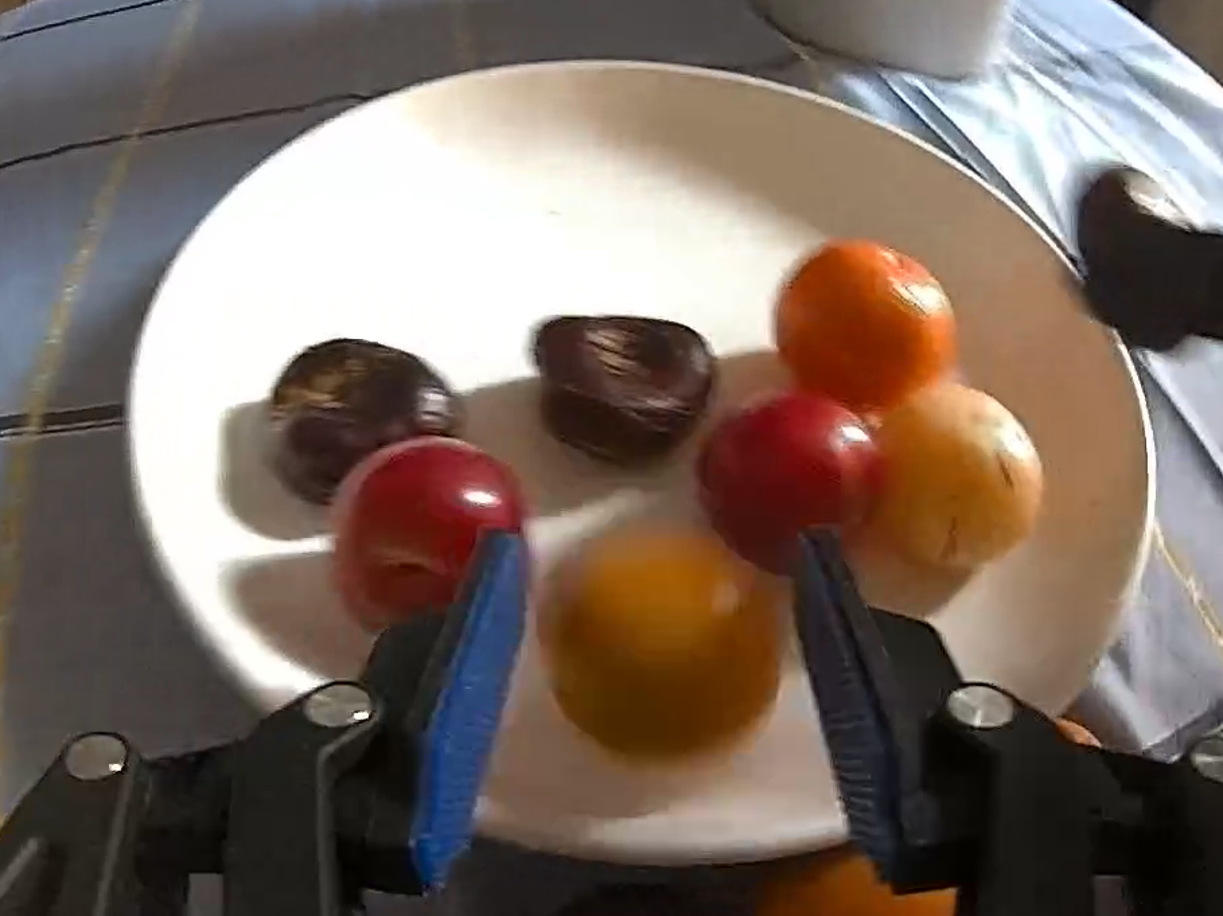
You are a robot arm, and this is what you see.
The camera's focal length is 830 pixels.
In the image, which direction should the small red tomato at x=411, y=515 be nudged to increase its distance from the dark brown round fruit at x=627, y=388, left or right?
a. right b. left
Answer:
b.
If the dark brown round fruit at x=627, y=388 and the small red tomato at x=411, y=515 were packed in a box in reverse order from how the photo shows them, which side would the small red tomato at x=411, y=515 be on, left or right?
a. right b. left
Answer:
a.
